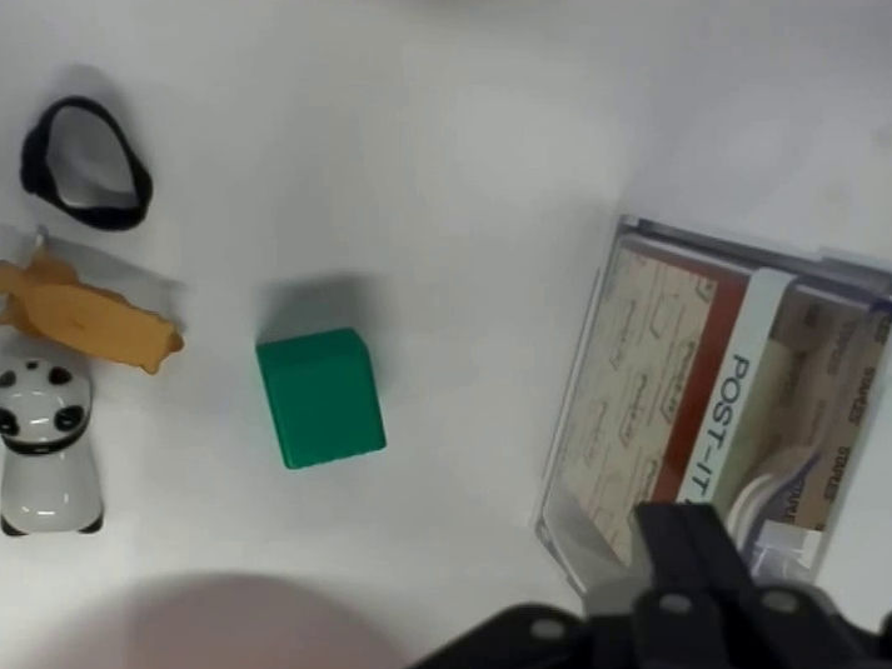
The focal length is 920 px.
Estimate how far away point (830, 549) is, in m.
0.18
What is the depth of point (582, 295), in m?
0.30
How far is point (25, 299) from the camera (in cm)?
23.6
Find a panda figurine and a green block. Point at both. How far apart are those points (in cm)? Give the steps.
Panda figurine: pixel (39, 407), depth ≈ 24.1 cm
Green block: pixel (317, 372), depth ≈ 25.4 cm
Offset in the image plane ≈ 7.1 cm
Depth offset = 25.4 - 24.1 = 1.3 cm
Straight-line distance = √(offset in the image plane² + depth offset²) = √(7.1² + 1.3²) = 7.2 cm
